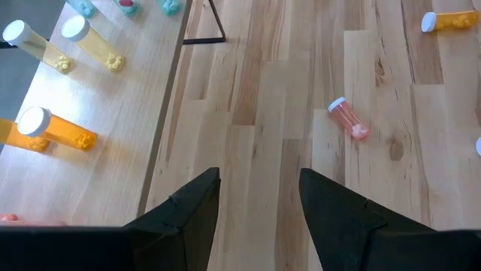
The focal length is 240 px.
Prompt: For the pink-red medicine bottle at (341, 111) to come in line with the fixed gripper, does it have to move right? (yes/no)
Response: no

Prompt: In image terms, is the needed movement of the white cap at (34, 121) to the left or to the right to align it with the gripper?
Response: right

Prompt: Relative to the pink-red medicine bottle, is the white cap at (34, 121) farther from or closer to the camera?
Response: closer

